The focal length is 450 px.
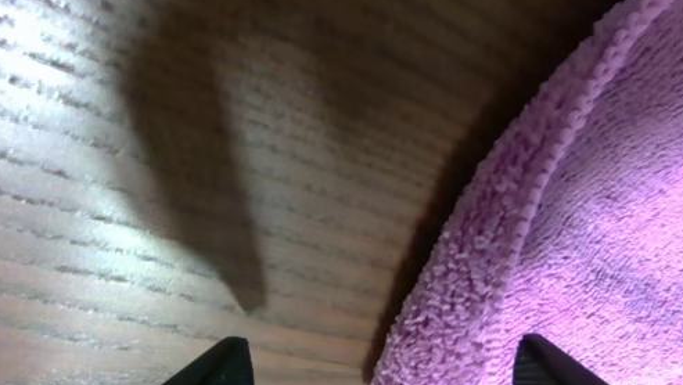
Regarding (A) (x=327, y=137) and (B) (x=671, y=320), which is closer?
(A) (x=327, y=137)

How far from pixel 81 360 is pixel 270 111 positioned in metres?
0.07

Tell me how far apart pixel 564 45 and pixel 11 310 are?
11.8cm

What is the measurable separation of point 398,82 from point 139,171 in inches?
1.88

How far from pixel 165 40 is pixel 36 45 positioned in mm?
17

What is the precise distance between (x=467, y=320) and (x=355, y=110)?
0.05 metres

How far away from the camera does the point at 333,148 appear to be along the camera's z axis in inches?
3.34

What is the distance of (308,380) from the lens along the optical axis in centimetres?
12.6

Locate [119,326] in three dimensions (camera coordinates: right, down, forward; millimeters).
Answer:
(-47, 29, 100)

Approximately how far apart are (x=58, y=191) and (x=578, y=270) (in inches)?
4.52

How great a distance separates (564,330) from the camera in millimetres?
122

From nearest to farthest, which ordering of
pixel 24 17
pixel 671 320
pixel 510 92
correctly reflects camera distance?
pixel 24 17 < pixel 510 92 < pixel 671 320

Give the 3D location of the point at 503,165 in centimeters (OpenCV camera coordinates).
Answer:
(3.1, -0.5, 8.4)

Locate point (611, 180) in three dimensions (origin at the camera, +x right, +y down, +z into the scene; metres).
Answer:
(0.062, -0.003, 0.098)

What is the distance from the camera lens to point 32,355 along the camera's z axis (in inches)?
3.93

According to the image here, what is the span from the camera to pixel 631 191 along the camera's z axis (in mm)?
100

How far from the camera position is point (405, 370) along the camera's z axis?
0.10 m

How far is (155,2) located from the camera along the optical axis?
6.6 centimetres

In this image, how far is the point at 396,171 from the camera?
0.297 ft

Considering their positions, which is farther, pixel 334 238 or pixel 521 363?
pixel 334 238

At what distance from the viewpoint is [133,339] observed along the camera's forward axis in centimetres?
10.3

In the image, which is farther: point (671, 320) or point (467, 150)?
point (671, 320)

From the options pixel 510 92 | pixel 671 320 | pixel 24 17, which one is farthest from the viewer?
pixel 671 320
